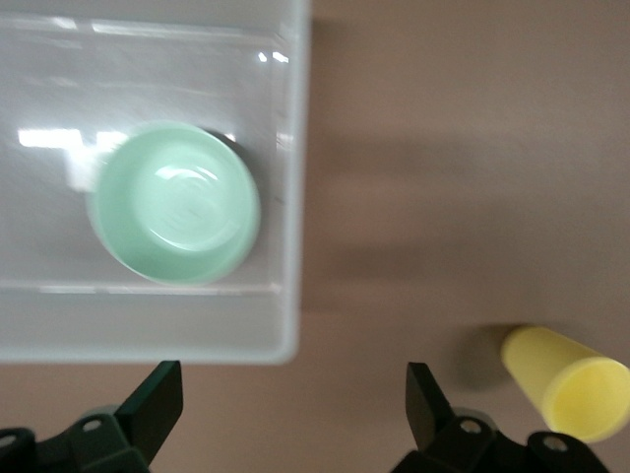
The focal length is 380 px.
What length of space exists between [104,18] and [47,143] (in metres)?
0.109

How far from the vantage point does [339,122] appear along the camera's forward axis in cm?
31.8

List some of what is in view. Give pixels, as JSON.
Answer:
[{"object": "cup", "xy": [569, 382]}, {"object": "clear box", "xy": [293, 197]}]

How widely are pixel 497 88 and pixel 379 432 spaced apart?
348 mm

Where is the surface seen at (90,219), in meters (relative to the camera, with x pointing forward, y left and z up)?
(0.324, 0.195, 0.018)

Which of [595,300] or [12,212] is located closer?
[12,212]

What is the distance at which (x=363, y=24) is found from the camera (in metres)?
0.302

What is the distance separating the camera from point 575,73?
324 millimetres

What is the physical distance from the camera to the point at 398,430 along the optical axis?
39.6cm

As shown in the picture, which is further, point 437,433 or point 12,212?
point 12,212

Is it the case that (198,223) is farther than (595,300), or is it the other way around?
(595,300)

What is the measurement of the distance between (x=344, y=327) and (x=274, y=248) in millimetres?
101

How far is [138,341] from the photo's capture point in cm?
26.5

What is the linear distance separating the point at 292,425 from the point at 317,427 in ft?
0.083

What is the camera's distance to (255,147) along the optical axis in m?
0.320

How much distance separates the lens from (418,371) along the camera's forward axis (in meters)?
0.138

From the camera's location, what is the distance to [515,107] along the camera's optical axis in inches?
12.87

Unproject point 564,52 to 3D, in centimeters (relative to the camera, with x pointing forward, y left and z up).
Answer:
(31.9, -20.8, 15.9)
